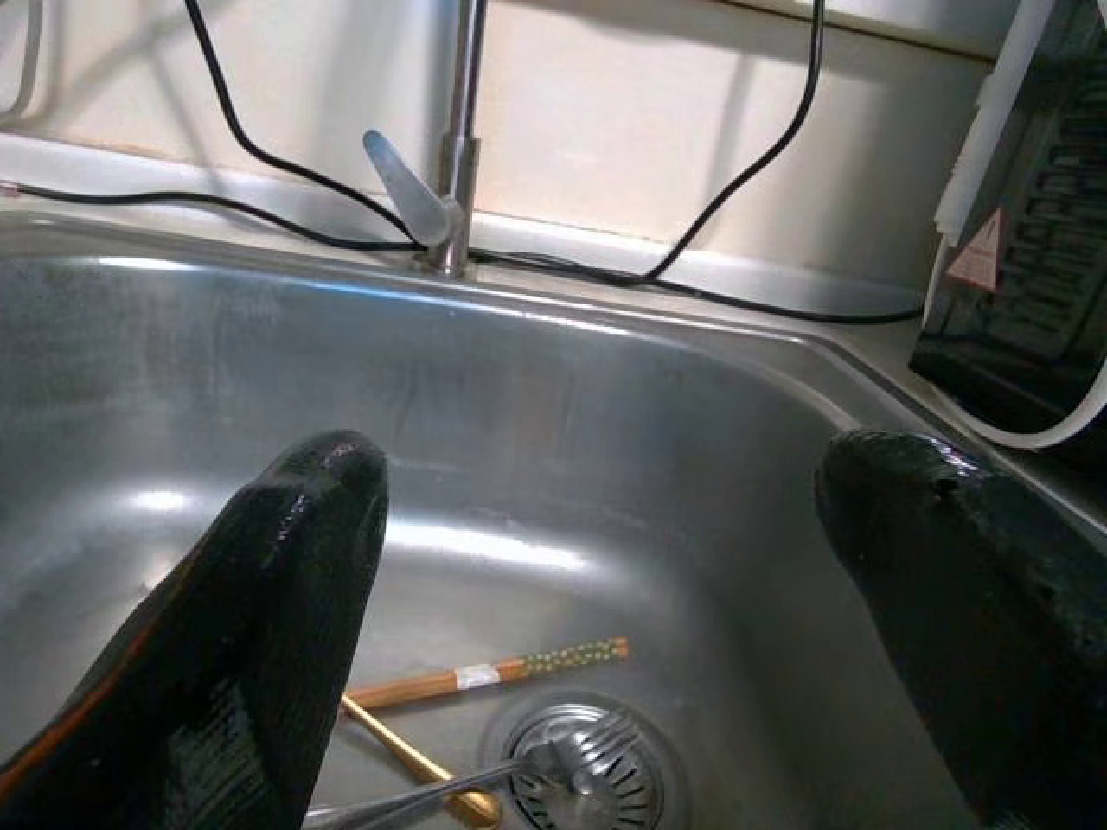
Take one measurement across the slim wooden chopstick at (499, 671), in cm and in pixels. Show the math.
Real size ≈ 15.5 cm
Opposite edges: (353, 700), (628, 647)
Apparent size = √((628 − 353)² + (700 − 647)²) = 280 px
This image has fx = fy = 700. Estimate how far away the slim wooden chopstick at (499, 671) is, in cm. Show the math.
Distance from the camera = focal length × real size ÷ apparent size = 700 × 15.5 ÷ 280 = 38.8 cm
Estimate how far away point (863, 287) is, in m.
0.537
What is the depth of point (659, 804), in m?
0.332
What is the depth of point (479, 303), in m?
0.388
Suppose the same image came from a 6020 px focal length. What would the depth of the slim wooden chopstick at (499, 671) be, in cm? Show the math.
Distance from the camera = focal length × real size ÷ apparent size = 6020 × 15.5 ÷ 280 = 333.2 cm
